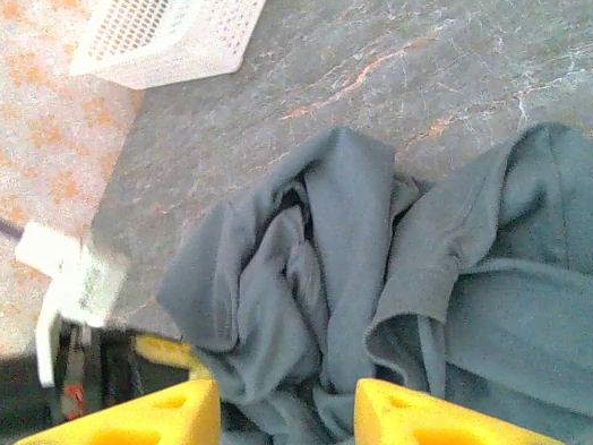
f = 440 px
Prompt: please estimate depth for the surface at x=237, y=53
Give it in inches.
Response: 22.2in

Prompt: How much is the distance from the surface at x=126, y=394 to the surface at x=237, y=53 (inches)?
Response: 17.8in

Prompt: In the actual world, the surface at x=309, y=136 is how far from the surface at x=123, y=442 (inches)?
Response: 15.7in

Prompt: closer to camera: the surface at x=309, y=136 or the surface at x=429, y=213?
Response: the surface at x=429, y=213

